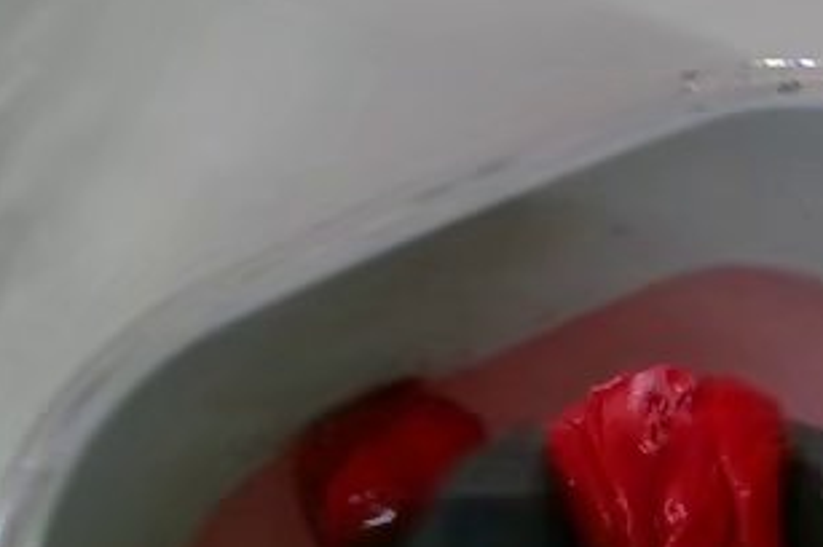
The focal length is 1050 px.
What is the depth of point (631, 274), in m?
0.161
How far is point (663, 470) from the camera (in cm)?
8.0
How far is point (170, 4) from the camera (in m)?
0.234
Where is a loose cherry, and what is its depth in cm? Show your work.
Position in the image: (668, 534)
Edges: (575, 544), (784, 544)
Apparent span = 784 − 575 = 209 px
True span ≈ 1.6 cm
Depth = focal length × true span ÷ apparent span = 1050 × 1.6 ÷ 209 = 8.0 cm
